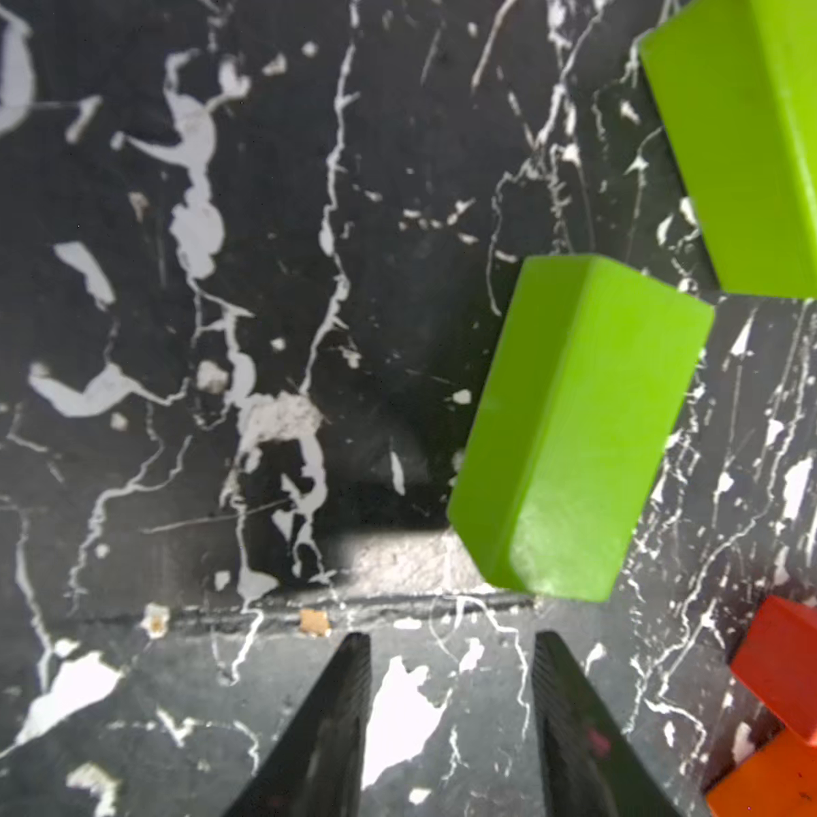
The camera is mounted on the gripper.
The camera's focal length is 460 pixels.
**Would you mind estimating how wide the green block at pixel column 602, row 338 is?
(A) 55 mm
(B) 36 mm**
B

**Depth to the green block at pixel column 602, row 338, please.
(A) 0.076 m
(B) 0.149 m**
A

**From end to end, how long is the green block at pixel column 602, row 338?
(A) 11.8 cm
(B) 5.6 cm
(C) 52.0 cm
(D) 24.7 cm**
B

